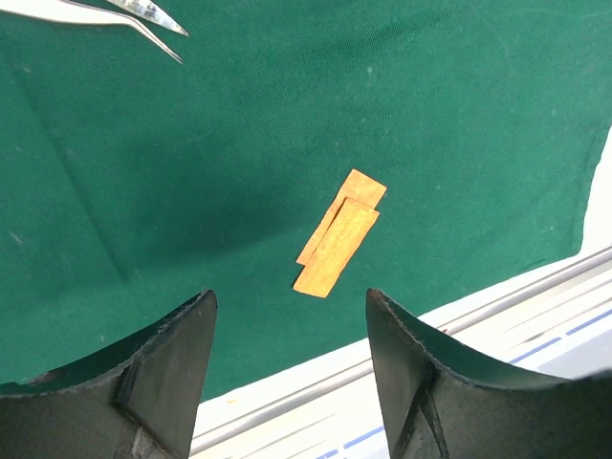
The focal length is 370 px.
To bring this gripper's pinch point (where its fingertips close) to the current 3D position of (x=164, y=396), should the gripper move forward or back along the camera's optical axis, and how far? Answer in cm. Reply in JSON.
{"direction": "back", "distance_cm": 5.6}

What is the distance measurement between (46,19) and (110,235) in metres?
0.079

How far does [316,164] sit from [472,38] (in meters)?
0.092

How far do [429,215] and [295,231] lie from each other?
82mm

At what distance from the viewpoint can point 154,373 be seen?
8.6 cm

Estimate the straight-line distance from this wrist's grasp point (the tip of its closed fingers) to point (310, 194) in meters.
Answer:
0.054

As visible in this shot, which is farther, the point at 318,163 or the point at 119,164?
the point at 318,163

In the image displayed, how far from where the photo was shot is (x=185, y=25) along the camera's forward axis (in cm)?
12.9

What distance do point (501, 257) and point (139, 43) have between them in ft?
0.810

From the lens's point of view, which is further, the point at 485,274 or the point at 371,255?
the point at 485,274

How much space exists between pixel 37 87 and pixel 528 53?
0.213 m

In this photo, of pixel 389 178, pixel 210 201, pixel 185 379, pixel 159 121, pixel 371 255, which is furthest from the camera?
pixel 371 255

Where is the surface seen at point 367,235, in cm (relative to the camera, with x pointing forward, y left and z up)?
(20.5, -3.0, -0.2)

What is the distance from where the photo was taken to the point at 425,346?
0.291ft

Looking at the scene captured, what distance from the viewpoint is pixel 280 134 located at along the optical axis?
16.0cm

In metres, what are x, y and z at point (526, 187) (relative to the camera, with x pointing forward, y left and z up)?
(0.232, -0.135, 0.028)

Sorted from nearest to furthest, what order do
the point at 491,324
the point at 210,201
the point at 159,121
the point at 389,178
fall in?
the point at 159,121, the point at 210,201, the point at 389,178, the point at 491,324

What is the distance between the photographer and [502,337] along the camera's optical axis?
0.319m

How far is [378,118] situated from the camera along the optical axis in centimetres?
17.3

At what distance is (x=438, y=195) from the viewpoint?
0.210 meters

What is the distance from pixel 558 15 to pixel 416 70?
81mm

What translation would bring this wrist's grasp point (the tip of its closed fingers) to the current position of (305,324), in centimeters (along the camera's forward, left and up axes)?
(7.4, -0.4, -3.0)

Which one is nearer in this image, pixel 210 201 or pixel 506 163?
pixel 210 201

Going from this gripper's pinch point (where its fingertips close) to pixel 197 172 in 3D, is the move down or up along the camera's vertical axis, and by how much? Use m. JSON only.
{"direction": "up", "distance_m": 0.049}

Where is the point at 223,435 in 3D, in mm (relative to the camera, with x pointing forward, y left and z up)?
(251, 60, -138)

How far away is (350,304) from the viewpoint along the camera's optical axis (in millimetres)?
227

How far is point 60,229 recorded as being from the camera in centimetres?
14.7
